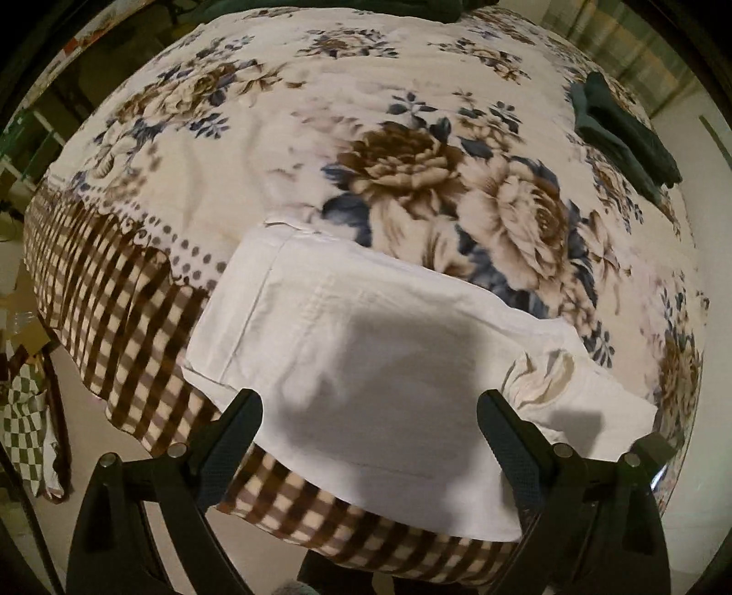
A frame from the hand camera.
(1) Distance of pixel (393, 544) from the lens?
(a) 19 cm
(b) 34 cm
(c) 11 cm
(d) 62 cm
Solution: a
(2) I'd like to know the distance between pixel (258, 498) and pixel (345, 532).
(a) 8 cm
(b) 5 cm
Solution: a
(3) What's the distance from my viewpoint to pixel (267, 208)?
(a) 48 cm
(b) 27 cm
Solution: b
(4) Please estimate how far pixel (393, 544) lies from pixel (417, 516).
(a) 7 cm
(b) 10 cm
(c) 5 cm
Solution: c
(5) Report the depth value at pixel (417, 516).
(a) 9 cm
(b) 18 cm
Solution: b
